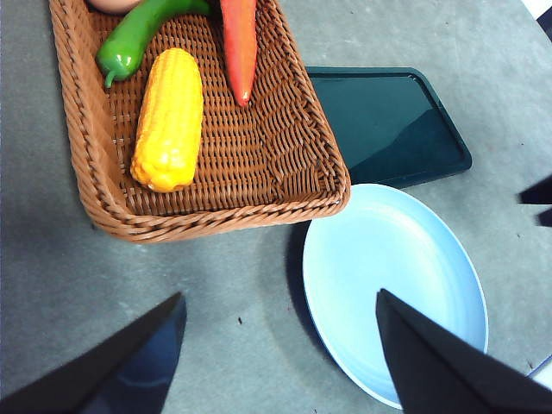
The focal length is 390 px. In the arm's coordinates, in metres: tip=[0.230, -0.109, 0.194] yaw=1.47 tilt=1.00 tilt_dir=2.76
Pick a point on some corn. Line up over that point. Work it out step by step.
Corn: at (171, 114)
Spot straight below the gripper: (179, 389)
Gap right in the image ≈ -0.042 m
Gap up in the image ≈ 0.171 m
Image right, in the arm's axes = (cos(yaw), sin(yaw)) = (cos(1.47), sin(1.47)) = (0.101, 0.995)
Image up, in the arm's axes = (-sin(yaw), cos(yaw)) = (-0.995, 0.101)
Move = gap right × image right + gap up × image up = -0.042 × (0.101, 0.995) + 0.171 × (-0.995, 0.101) = (-0.174, -0.025) m
New position = tip + move = (0.230, -0.109) + (-0.174, -0.025) = (0.056, -0.134) m
Length of the move = √((-0.174)² + (-0.025)²) = 0.176 m
Lined up before moving (within 0.02 m)? 0.176 ≥ 0.02, so no
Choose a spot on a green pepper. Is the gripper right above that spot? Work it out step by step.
Green pepper: at (119, 56)
Spot straight below the gripper: (179, 389)
Gap right in the image ≈ -0.088 m
Gap up in the image ≈ 0.226 m
Image right, in the arm's axes = (cos(yaw), sin(yaw)) = (cos(1.47), sin(1.47)) = (0.101, 0.995)
Image up, in the arm's axes = (-sin(yaw), cos(yaw)) = (-0.995, 0.101)
Move = gap right × image right + gap up × image up = -0.088 × (0.101, 0.995) + 0.226 × (-0.995, 0.101) = (-0.234, -0.065) m
New position = tip + move = (0.230, -0.109) + (-0.234, -0.065) = (-0.004, -0.174) m
Length of the move = √((-0.234)² + (-0.065)²) = 0.243 m
Lined up (within 0.02 m)? 0.243 ≥ 0.02, so no
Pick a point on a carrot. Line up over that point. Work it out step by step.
Carrot: at (240, 29)
Spot straight below the gripper: (179, 389)
Gap right in the image ≈ 0.002 m
Gap up in the image ≈ 0.299 m
Image right, in the arm's axes = (cos(yaw), sin(yaw)) = (cos(1.47), sin(1.47)) = (0.101, 0.995)
Image up, in the arm's axes = (-sin(yaw), cos(yaw)) = (-0.995, 0.101)
Move = gap right × image right + gap up × image up = 0.002 × (0.101, 0.995) + 0.299 × (-0.995, 0.101) = (-0.297, 0.032) m
New position = tip + move = (0.230, -0.109) + (-0.297, 0.032) = (-0.067, -0.077) m
Length of the move = √((-0.297)² + 0.032²) = 0.299 m
Lined up before moving (within 0.02 m)? 0.299 ≥ 0.02, so no
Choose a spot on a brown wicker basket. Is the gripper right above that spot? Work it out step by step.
Brown wicker basket: at (271, 167)
Spot straight below the gripper: (179, 389)
Gap right in the image ≈ 0.053 m
Gap up in the image ≈ 0.185 m
Image right, in the arm's axes = (cos(yaw), sin(yaw)) = (cos(1.47), sin(1.47)) = (0.101, 0.995)
Image up, in the arm's axes = (-sin(yaw), cos(yaw)) = (-0.995, 0.101)
Move = gap right × image right + gap up × image up = 0.053 × (0.101, 0.995) + 0.185 × (-0.995, 0.101) = (-0.179, 0.071) m
New position = tip + move = (0.230, -0.109) + (-0.179, 0.071) = (0.051, -0.038) m
Length of the move = √((-0.179)² + 0.071²) = 0.193 m
Lined up (within 0.02 m)? 0.193 ≥ 0.02, so no
